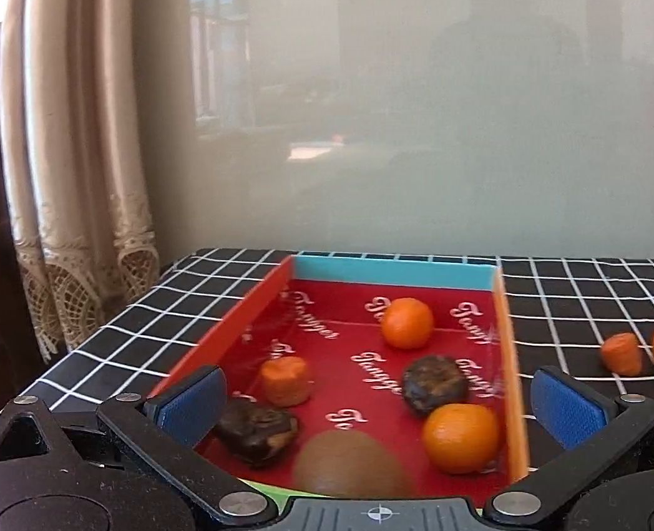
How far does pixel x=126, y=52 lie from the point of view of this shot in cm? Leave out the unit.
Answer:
51.2
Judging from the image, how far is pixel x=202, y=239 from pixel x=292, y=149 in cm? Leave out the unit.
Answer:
18.7
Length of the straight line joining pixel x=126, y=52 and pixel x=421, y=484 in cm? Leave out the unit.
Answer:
57.1
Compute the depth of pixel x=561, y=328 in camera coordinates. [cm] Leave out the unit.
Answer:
33.9
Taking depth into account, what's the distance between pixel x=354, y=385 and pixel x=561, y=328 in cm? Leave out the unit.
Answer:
17.9
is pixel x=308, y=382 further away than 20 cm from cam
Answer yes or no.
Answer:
Yes
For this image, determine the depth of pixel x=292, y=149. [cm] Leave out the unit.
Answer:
56.5
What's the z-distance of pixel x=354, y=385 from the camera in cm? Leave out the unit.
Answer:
29.2
